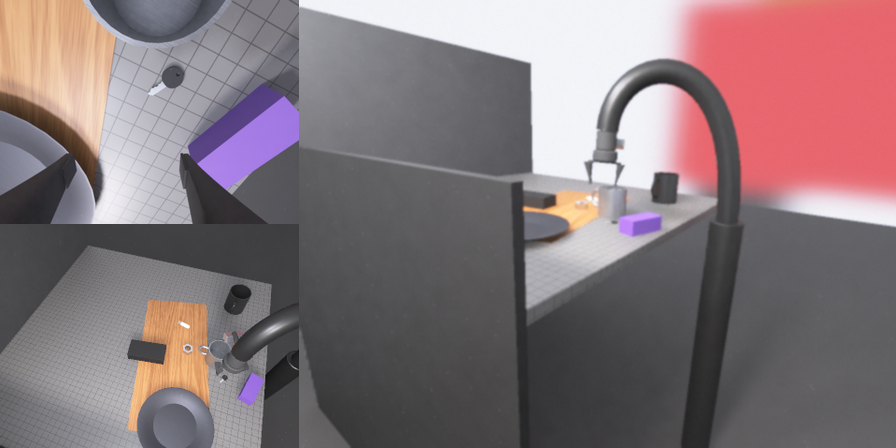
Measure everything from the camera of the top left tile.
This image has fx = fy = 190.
[request] is the gripper right of the key
a. No
b. Yes
[reply] a
[request] Would the tool's pointing direction hit within 5 centimeters of the block?
a. No
b. Yes
[reply] a
[request] Does the TCP fall short of the plate after 5 centimeters along its heading?
a. No
b. Yes
[reply] b
